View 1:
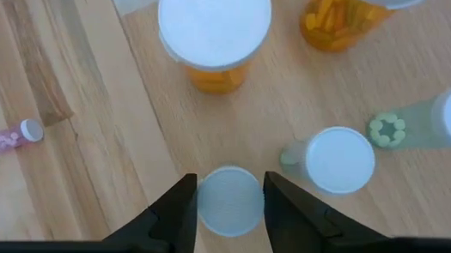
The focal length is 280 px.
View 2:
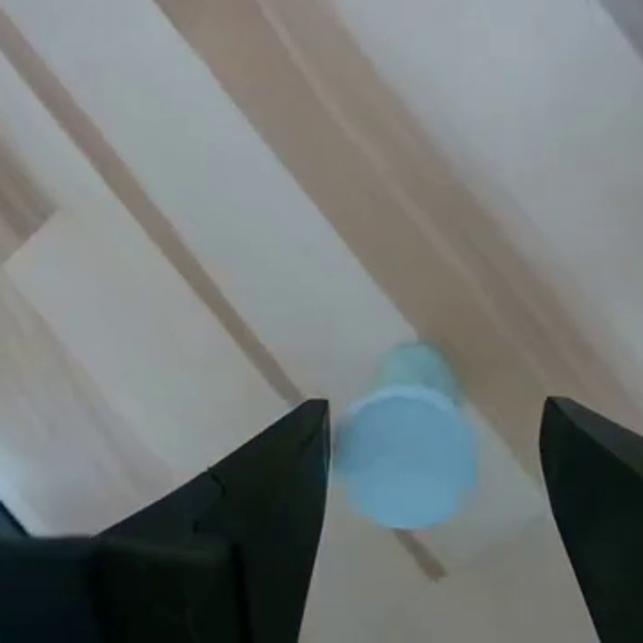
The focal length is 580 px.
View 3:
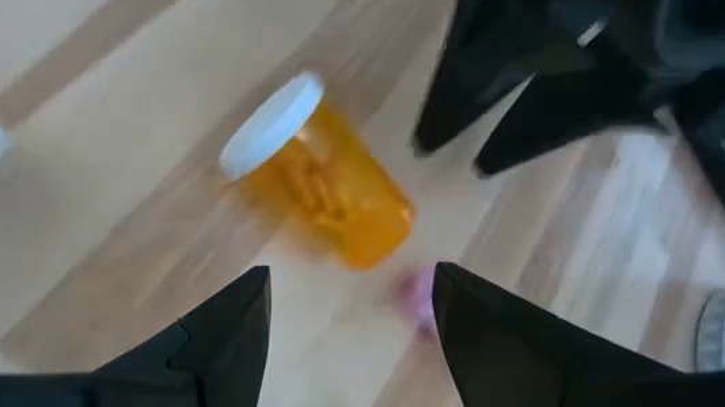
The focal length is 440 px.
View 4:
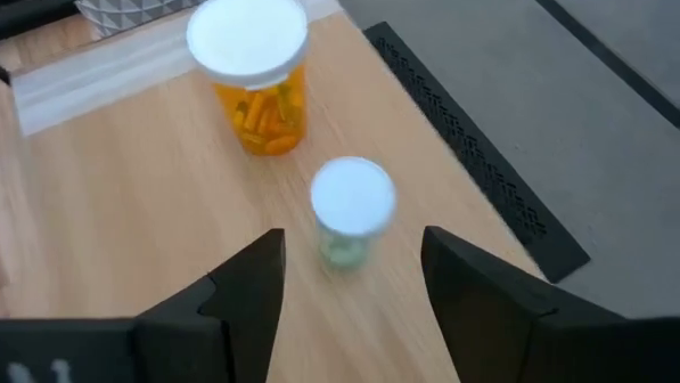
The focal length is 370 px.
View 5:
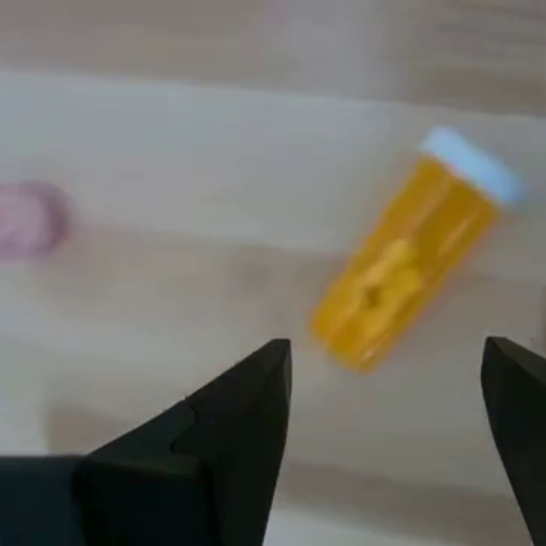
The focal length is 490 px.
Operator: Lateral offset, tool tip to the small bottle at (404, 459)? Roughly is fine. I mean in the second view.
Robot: 7 mm left.
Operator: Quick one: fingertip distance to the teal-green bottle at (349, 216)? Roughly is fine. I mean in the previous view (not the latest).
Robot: 8 mm.
